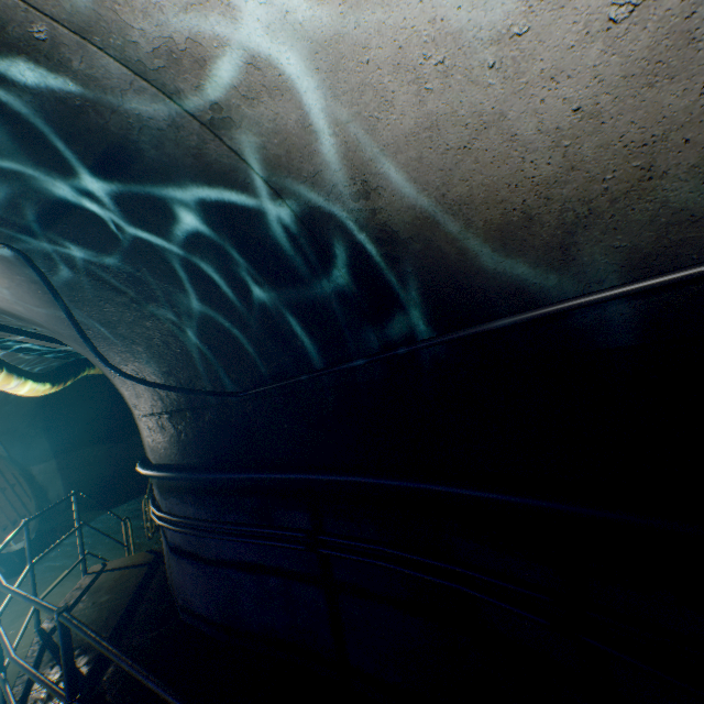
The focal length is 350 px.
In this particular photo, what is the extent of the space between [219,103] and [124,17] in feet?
1.22

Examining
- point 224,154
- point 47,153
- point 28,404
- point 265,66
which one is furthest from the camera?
point 28,404

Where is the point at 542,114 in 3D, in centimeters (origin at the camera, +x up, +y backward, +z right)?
(72, -106, 58)

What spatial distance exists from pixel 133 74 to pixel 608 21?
1671mm

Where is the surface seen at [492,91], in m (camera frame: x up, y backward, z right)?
(0.80, -1.09, 0.43)

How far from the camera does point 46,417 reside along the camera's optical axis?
10.0 m

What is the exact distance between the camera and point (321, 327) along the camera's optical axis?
2.25 m

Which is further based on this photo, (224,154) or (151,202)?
(151,202)

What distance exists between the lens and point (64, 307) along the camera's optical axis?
259 cm

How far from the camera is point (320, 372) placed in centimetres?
221

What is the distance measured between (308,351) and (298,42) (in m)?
1.60

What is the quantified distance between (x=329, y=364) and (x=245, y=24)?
1.68 meters

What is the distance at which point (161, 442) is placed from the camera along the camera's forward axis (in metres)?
3.69

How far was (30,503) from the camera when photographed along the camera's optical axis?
8.08m

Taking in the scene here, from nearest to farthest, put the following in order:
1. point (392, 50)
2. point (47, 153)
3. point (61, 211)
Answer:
1. point (392, 50)
2. point (47, 153)
3. point (61, 211)

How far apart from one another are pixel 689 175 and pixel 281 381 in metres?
2.21

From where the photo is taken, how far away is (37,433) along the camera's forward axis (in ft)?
32.0

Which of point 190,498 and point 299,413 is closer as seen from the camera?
point 299,413

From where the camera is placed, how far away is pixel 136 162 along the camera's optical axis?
5.98 feet

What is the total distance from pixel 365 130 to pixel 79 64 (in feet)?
3.96

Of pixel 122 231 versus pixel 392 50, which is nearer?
pixel 392 50

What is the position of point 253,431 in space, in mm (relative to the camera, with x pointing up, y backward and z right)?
(-675, -2979, -833)

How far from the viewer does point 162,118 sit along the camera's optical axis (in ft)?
5.25
